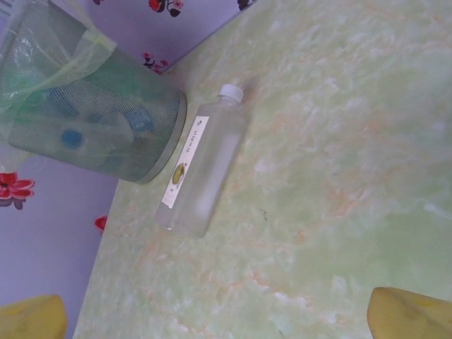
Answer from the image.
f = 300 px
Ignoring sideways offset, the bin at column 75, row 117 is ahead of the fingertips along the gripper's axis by 0.39 m.
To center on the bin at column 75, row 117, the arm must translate left.
